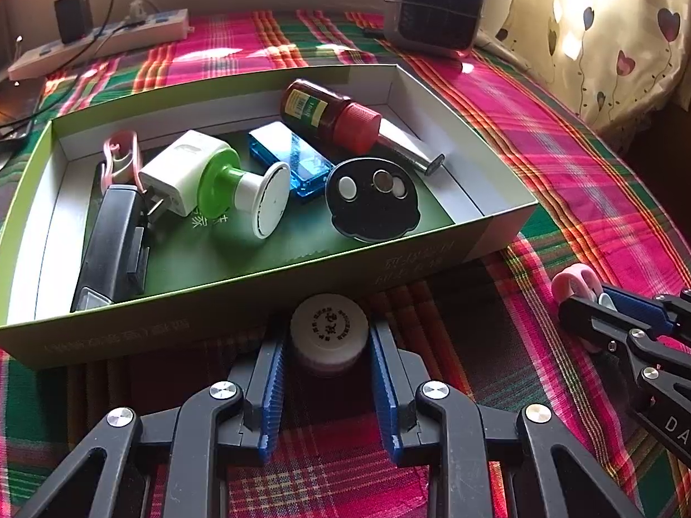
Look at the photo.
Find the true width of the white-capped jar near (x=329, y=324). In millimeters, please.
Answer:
Looks like 26 millimeters.
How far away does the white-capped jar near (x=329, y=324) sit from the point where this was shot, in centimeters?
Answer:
Looks like 11.4 centimeters.
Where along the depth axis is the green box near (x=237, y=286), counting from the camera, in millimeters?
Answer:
101 millimeters, roughly.
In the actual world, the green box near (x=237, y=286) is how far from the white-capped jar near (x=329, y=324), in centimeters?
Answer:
roughly 3.4 centimeters
